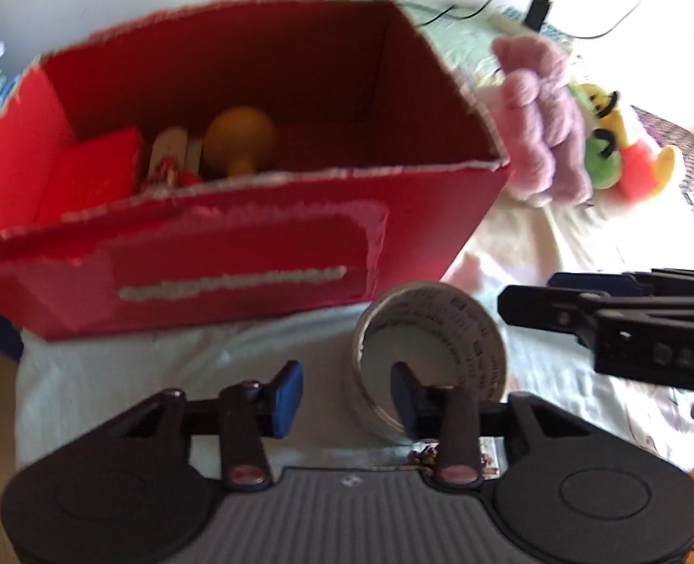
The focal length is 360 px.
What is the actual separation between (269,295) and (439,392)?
4.48 inches

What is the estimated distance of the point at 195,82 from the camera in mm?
232

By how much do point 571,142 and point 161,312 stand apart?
31.0 centimetres

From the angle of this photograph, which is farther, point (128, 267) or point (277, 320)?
point (277, 320)

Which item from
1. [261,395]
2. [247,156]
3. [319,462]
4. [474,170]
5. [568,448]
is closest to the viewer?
[568,448]

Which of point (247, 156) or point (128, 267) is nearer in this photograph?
point (128, 267)

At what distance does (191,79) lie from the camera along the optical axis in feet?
0.748

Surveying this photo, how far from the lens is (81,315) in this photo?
0.538 feet

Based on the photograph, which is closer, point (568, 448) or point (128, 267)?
point (568, 448)

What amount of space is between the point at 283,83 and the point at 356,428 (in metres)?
0.259

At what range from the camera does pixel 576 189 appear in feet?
0.786

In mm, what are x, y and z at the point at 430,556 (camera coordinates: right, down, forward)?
(12, 39, 39)

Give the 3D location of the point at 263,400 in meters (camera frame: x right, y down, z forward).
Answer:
(-0.025, 0.035, 0.099)

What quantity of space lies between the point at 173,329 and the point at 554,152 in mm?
301

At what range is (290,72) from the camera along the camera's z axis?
0.251 m

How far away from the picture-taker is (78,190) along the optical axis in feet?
0.625

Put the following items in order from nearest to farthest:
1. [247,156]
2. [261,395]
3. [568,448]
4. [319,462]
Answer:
[568,448]
[261,395]
[319,462]
[247,156]

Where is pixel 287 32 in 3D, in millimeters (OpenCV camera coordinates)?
(-45, -184, 216)

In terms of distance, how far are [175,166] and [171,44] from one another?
0.096 m

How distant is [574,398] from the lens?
21.4 centimetres

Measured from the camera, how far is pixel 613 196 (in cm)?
31.1

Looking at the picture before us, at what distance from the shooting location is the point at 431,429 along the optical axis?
3.69 inches

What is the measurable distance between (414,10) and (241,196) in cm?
56.1
